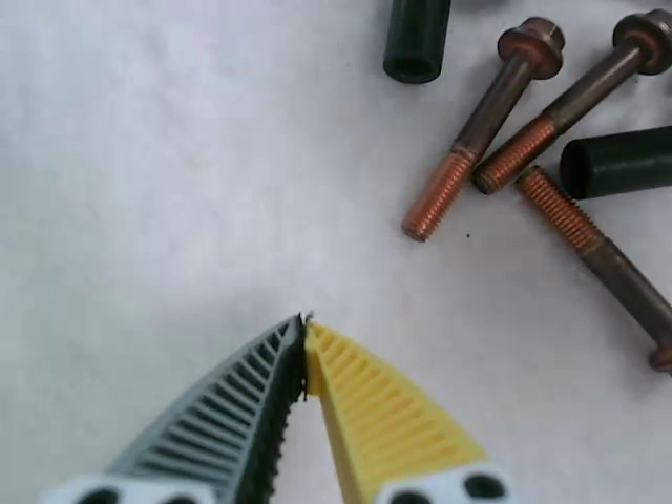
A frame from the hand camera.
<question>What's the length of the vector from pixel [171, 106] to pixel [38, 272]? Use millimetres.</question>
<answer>73 mm</answer>
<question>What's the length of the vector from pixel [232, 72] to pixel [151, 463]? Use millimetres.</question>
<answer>134 mm</answer>
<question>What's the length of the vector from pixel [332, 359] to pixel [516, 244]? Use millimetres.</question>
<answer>80 mm</answer>
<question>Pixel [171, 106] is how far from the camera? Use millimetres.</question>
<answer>169 mm</answer>
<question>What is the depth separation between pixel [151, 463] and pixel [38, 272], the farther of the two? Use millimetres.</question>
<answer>83 mm</answer>
